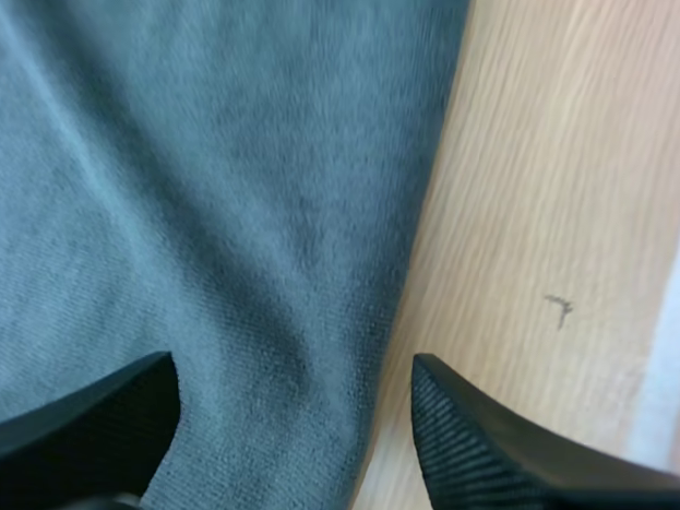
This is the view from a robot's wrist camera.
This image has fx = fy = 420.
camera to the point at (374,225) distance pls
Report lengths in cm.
about 17.0 cm
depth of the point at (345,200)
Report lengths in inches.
about 7.0 in
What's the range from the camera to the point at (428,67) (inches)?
about 6.9 in
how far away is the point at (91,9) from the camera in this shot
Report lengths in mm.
about 238 mm
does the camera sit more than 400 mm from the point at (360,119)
no
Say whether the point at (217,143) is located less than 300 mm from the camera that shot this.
yes
